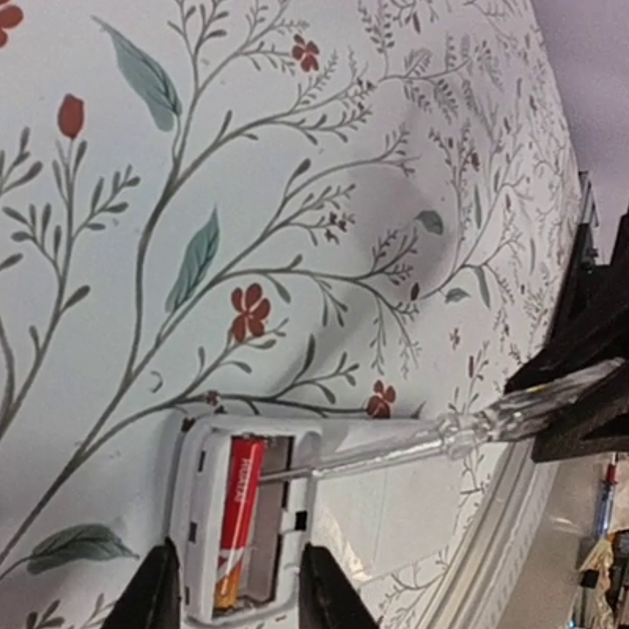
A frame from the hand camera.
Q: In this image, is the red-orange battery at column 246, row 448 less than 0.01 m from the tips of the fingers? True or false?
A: false
